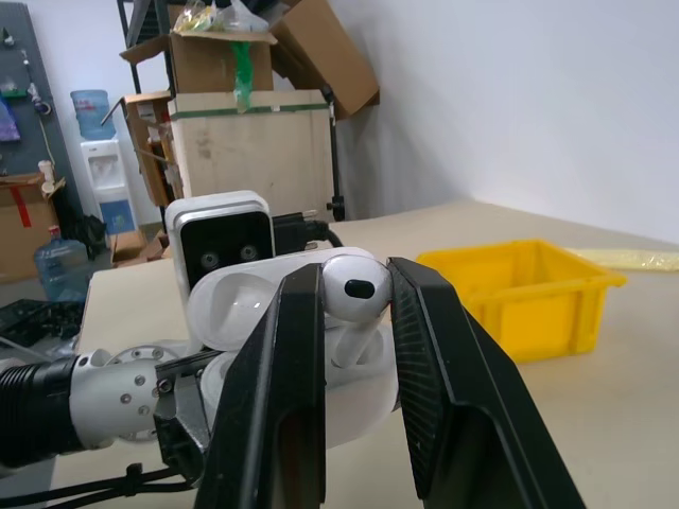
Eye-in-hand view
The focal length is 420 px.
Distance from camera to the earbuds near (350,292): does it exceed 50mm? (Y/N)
Y.
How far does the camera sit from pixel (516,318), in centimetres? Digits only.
36.7
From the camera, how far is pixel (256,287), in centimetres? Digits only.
14.0
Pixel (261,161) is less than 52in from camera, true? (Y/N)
Y.
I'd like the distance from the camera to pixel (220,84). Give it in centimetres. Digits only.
97.8
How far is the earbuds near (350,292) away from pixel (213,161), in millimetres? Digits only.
976
